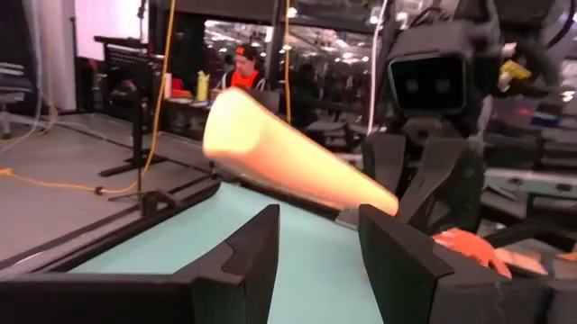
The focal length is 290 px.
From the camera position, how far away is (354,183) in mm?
131

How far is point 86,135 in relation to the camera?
3.559 metres

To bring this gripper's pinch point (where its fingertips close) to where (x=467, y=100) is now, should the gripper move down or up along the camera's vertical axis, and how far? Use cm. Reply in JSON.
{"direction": "up", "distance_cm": 5.9}

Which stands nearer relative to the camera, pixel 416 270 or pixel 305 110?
pixel 416 270

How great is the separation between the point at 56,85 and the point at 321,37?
357.6cm

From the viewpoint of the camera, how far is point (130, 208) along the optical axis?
2177 mm

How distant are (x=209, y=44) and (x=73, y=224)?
2.630 metres

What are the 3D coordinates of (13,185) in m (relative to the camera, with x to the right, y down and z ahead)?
(-2.111, 0.159, 2.195)

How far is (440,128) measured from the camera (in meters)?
0.184

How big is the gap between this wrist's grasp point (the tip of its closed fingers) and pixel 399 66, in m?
0.118

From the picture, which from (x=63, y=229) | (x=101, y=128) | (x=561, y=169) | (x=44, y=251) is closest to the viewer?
(x=561, y=169)

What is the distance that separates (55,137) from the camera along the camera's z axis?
10.866ft

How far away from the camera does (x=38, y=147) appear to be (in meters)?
2.976

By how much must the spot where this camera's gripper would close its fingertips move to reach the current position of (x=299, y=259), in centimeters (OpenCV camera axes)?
(0.5, 14.3, 38.7)

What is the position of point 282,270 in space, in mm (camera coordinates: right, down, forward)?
(-13, 167, 461)

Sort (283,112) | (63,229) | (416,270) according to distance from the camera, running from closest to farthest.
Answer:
(416,270)
(63,229)
(283,112)

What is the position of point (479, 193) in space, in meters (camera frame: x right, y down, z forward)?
(0.108, 0.017, 0.166)

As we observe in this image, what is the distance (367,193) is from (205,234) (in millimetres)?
441

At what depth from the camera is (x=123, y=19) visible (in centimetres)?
380.3

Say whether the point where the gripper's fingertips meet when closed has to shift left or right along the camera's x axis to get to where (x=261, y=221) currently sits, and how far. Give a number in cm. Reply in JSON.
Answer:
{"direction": "left", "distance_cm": 1.9}

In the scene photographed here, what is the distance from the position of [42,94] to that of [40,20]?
0.892m

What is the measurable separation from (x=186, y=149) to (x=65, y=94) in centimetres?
210.9

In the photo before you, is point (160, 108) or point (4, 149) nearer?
point (160, 108)

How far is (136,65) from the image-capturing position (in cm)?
211.0

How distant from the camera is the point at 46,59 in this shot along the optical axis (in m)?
3.643

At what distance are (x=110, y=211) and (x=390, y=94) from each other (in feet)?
7.728

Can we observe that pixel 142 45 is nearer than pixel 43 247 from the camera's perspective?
No
